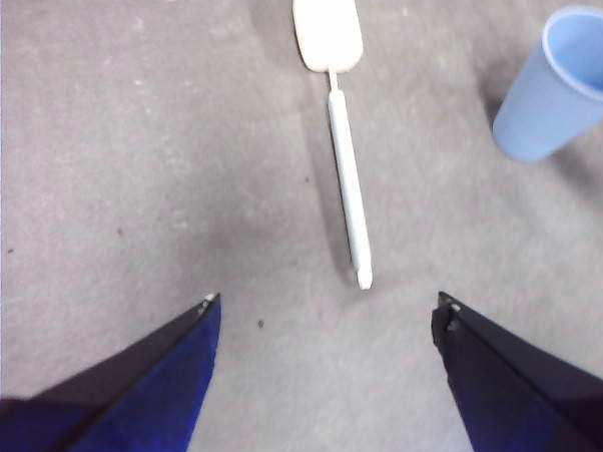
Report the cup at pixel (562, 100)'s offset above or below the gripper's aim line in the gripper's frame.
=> up: 1.4 inches
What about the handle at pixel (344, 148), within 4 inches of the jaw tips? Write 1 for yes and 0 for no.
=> 0
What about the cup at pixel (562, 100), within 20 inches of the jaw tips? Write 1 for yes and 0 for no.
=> 1
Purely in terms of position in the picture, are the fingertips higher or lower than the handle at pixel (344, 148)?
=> lower
